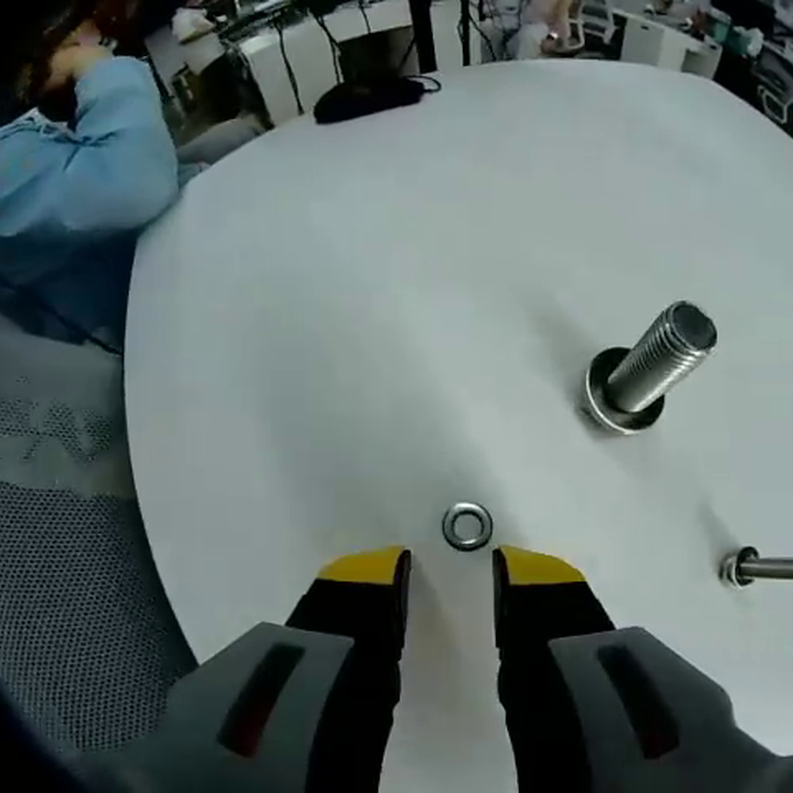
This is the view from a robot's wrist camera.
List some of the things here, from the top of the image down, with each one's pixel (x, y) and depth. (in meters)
1. large silver bolt: [625, 389], 0.112 m
2. silver metal washer: [460, 509], 0.130 m

